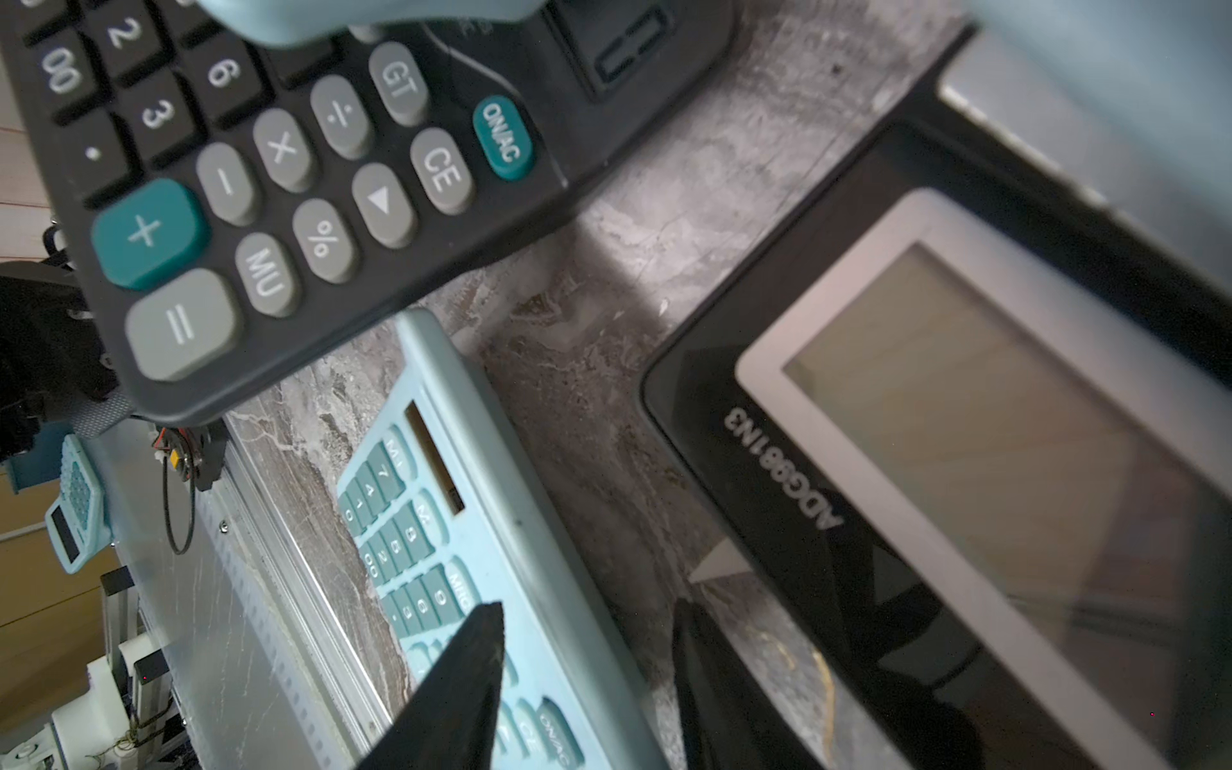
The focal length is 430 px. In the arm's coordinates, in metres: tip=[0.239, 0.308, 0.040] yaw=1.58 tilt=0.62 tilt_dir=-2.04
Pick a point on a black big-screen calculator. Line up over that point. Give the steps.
Black big-screen calculator: pixel (966, 466)
Where the gripper would land: (652, 554)
Offset right in the picture ≈ 0.056 m
Offset up in the picture ≈ 0.049 m
Picture right, in the arm's axes = (cos(yaw), sin(yaw)) = (cos(1.58), sin(1.58)) = (-0.009, 1.000)
Picture up, in the arm's axes = (-sin(yaw), cos(yaw)) = (-1.000, -0.009)
Move = offset right × picture right + offset up × picture up = 0.056 × (-0.009, 1.000) + 0.049 × (-1.000, -0.009) = (-0.050, 0.056) m
New position = tip + move = (0.239, 0.308) + (-0.050, 0.056) = (0.189, 0.364) m
Length of the move = √((-0.050)² + 0.056²) = 0.075 m
Lined up before the move (within 0.02 m)? 0.075 ≥ 0.02, so no
